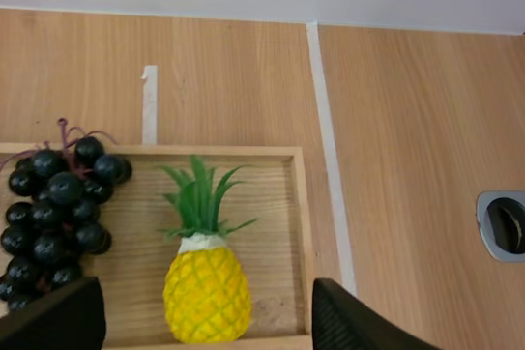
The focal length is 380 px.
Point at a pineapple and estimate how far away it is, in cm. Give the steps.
Location: (207, 302)
Endpoints: (209, 168), (210, 342)
Size in the image = sqrt((210 - 209)^2 + (342 - 168)^2) = 174 px
Physical size: about 11.4 cm
Distance = focal length * physical size / size in the image = 380 * 11.4 / 174 = 24.9 cm
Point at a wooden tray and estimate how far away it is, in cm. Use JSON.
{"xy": [272, 248], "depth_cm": 30.7}
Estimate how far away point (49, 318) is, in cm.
8.7
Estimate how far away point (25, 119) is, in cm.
32.0
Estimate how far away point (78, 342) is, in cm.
10.1
